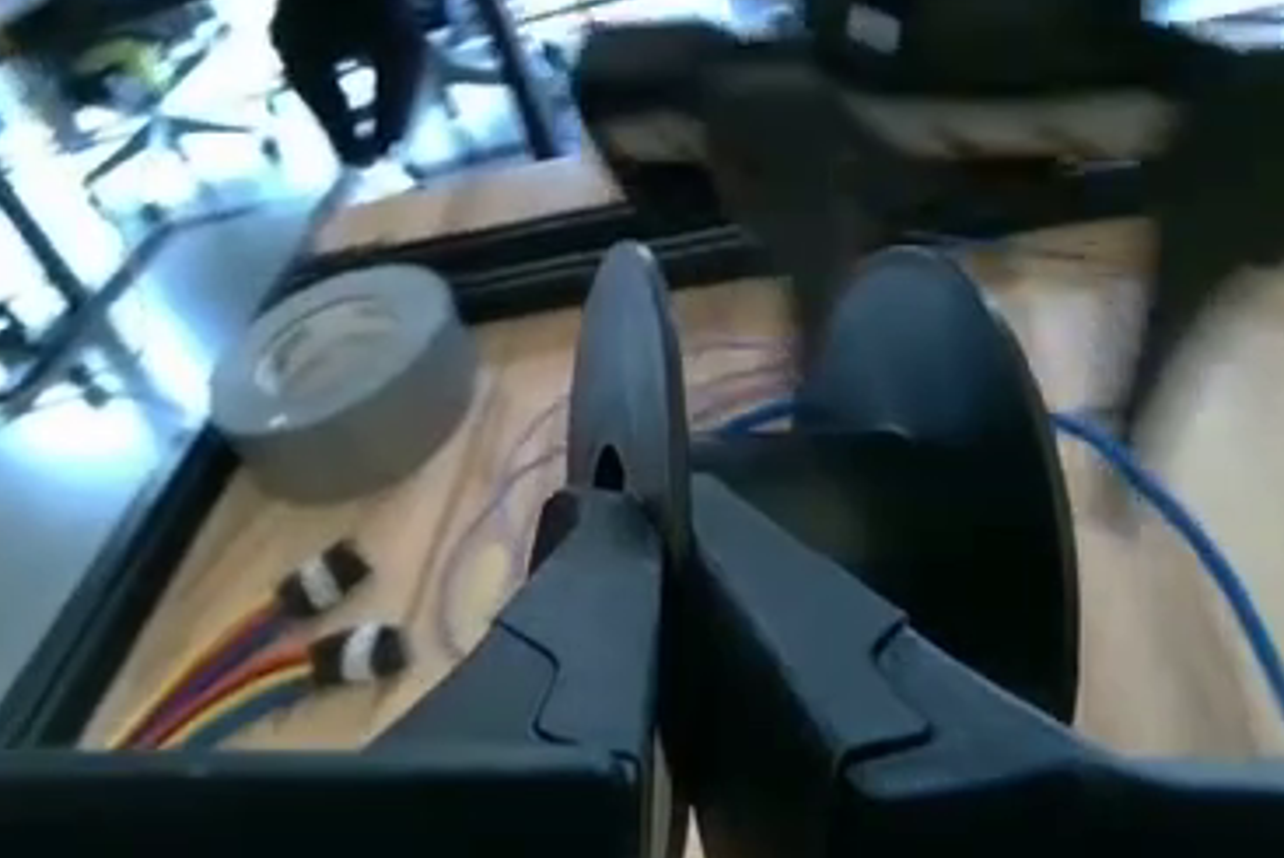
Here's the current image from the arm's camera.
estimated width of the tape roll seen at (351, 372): 127 mm
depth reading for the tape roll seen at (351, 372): 564 mm
